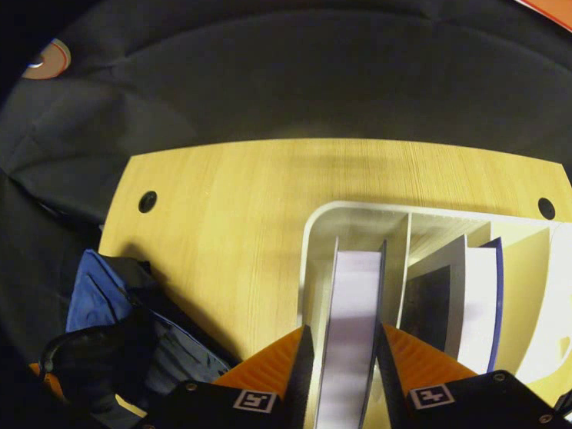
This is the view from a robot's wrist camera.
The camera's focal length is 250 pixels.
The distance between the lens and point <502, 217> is 166 millimeters.
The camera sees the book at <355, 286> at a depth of 152 millimeters.
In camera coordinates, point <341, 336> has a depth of 138 millimeters.
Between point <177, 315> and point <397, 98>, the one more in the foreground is point <397, 98>.
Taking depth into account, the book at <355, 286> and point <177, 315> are 313 millimeters apart.
